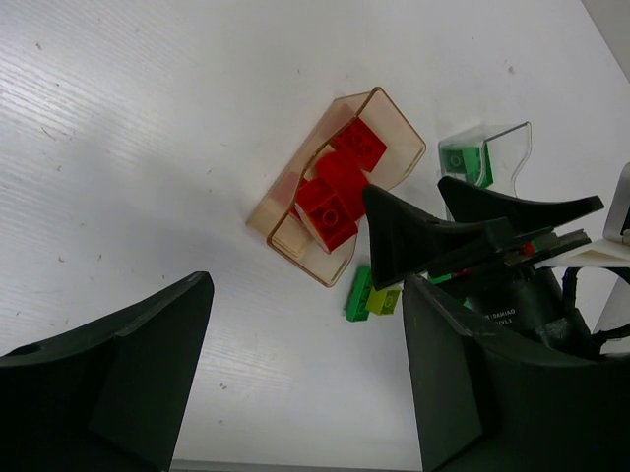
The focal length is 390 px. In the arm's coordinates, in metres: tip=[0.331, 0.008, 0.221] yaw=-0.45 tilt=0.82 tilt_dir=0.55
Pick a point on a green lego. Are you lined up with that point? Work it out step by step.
Green lego: pixel (361, 285)
Going straight down, the gripper lands at: (185, 212)
Error right in the picture ≈ 0.177 m
Error up in the picture ≈ -0.091 m
Picture right, in the arm's axes = (cos(yaw), sin(yaw)) = (cos(-0.45), sin(-0.45)) = (0.900, -0.435)
Picture up, in the arm's axes = (-sin(yaw), cos(yaw)) = (0.435, 0.900)
Move = error right * picture right + error up * picture up = 0.177 * (0.900, -0.435) + (-0.091) * (0.435, 0.900) = (0.120, -0.159) m
Goal = tip + move = (0.331, 0.008) + (0.120, -0.159) = (0.451, -0.151) m
Distance to move = sqrt(0.120^2 + (-0.159)^2) = 0.199 m
Lined up (within 0.02 m)? 0.199 >= 0.02, so no
